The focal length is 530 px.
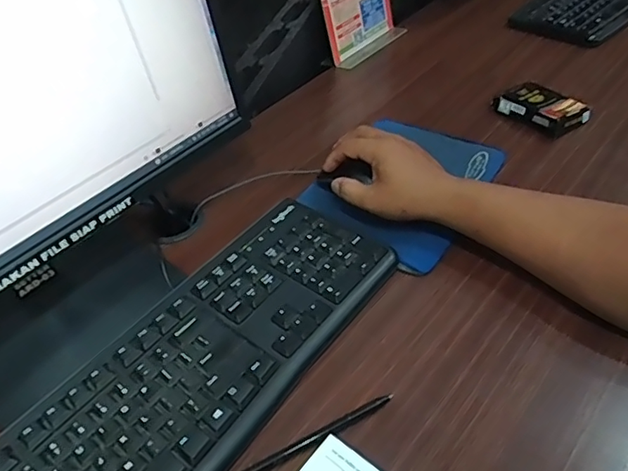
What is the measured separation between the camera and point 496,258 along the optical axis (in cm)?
48.8

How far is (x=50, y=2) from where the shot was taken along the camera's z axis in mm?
400

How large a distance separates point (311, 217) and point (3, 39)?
11.33 inches

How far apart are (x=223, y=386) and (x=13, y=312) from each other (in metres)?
0.23

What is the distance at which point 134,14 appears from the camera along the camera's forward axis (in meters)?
0.45

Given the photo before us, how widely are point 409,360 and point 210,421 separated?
16.3cm

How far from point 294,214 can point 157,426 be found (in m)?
0.23

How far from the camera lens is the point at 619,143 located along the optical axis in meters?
0.57

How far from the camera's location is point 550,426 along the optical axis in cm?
37.5

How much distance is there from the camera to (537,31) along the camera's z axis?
2.694 feet

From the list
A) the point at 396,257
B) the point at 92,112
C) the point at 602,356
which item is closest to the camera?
the point at 602,356

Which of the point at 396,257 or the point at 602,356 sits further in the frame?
the point at 396,257

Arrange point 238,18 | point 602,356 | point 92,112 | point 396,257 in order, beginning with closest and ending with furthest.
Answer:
point 602,356 < point 92,112 < point 396,257 < point 238,18

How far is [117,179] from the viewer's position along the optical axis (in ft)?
1.62

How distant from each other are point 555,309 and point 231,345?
0.898ft

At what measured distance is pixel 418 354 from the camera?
1.467 ft

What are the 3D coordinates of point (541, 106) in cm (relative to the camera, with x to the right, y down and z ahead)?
(28.4, -16.1, 64.1)

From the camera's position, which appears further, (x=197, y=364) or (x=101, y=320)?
(x=101, y=320)

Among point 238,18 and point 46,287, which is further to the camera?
point 238,18

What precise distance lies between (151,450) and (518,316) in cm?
30.6

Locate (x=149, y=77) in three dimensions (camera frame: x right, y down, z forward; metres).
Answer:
(-0.143, -0.139, 0.478)

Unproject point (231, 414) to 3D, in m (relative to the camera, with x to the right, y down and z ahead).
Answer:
(-0.060, 0.132, 0.407)

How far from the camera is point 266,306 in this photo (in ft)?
1.54
